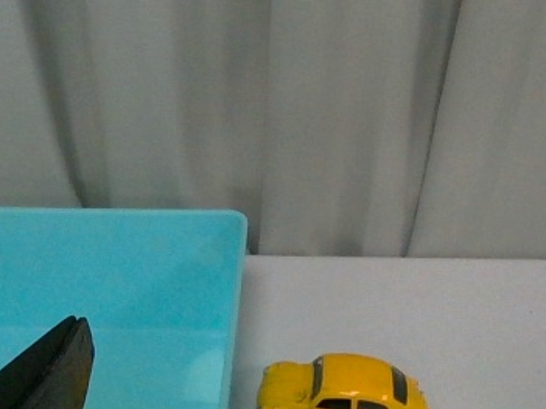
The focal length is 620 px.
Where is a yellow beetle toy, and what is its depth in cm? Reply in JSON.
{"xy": [343, 397], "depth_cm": 36.4}
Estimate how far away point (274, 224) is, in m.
0.52
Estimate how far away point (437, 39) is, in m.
0.44
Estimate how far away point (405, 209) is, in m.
0.52
